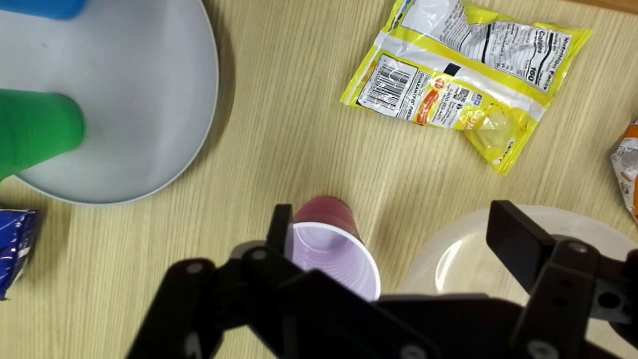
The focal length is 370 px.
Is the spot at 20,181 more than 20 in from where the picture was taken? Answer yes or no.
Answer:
No.
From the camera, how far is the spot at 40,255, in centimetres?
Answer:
39.8
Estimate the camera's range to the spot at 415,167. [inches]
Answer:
13.4
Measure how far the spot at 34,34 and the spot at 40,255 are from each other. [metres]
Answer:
0.228
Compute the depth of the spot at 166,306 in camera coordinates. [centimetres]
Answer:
9.2
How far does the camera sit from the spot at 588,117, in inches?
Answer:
12.4
